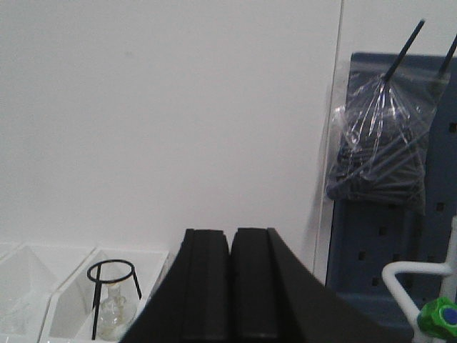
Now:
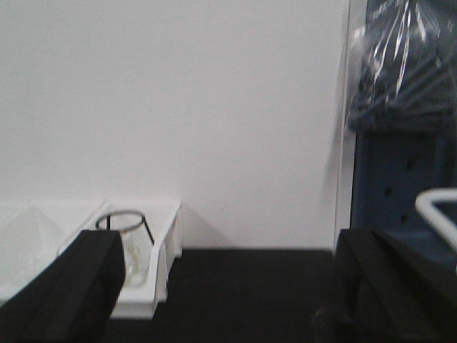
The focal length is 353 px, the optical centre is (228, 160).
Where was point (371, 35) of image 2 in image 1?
[350, 113]
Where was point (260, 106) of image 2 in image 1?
[248, 167]
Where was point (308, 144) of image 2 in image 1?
[291, 204]
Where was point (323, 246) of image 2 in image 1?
hidden
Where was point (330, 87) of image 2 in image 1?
[313, 154]
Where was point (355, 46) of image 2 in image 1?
[336, 122]
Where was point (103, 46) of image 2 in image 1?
[108, 105]
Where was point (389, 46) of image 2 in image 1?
[365, 124]
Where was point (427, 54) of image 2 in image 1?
[397, 134]
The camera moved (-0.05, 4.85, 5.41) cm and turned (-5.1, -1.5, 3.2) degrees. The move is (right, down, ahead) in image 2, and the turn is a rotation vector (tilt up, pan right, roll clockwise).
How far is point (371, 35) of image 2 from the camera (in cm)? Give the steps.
In image 1: (350, 113)
Lens distortion: small
Corrected for the turn = (350, 113) rotated by (5.1, 1.5, -3.2) degrees = (359, 73)
Shift in y = 73 - 35 = 38 px
Pixels from centre = 73 - 160 = -87 px
Depth = (focal length * move down - pixels from centre * move ahead) / shift = (353 * 4.85 - (-87) * 5.41) / 38 = (1712.05 - (-470.67)) / 38 = 2182.72 / 38 = 57.4 cm
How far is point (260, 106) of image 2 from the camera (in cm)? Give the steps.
In image 1: (248, 167)
Lens distortion: small
Corrected for the turn = (248, 167) rotated by (5.1, 1.5, -3.2) degrees = (257, 134)
Shift in y = 134 - 106 = 28 px
Pixels from centre = 134 - 160 = -26 px
Depth = (focal length * move down - pixels from centre * move ahead) / shift = (353 * 4.85 - (-26) * 5.41) / 28 = (1712.05 - (-140.66)) / 28 = 1852.71 / 28 = 66.2 cm
